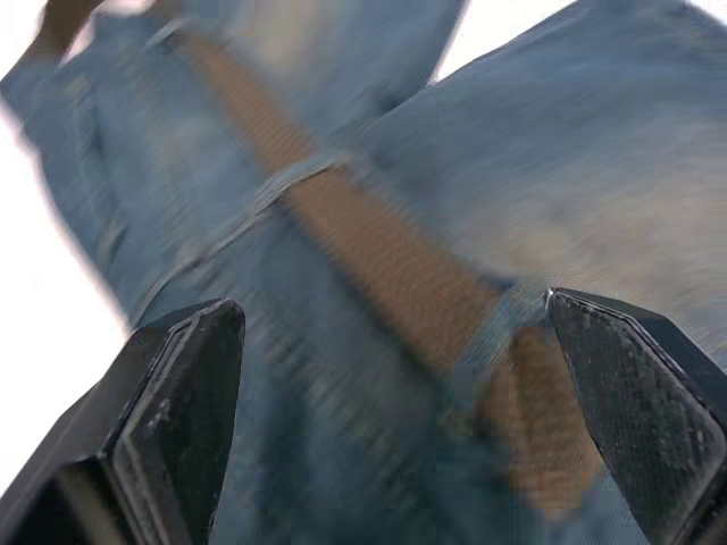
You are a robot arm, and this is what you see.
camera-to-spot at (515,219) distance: 19.9 cm
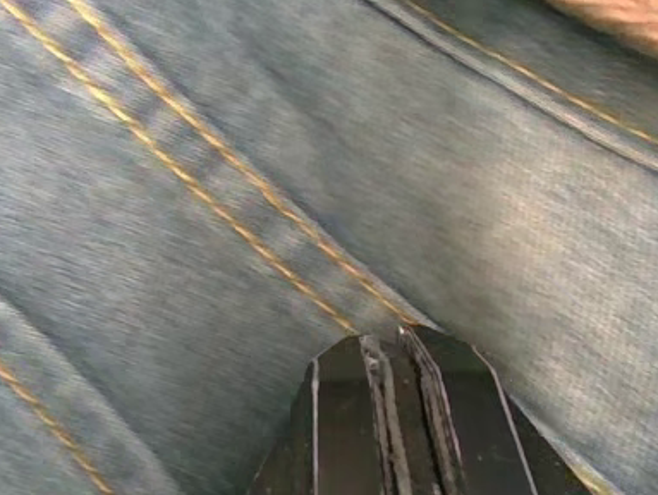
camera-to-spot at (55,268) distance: 9.8 cm
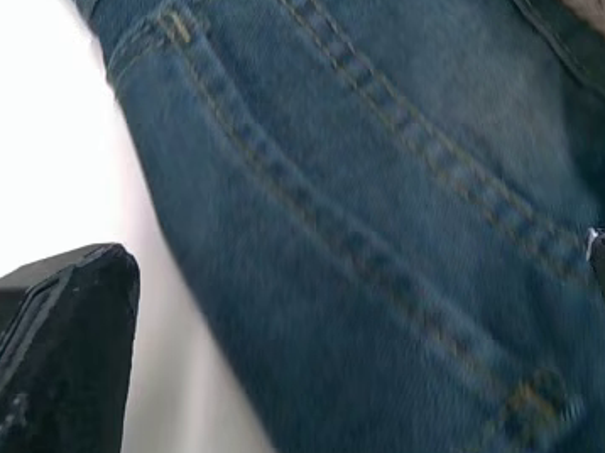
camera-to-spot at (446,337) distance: 12.7 cm
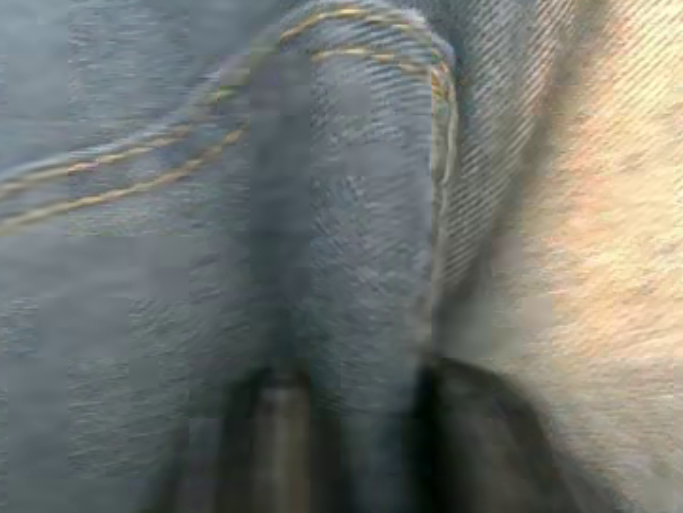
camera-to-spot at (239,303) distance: 9.4 cm
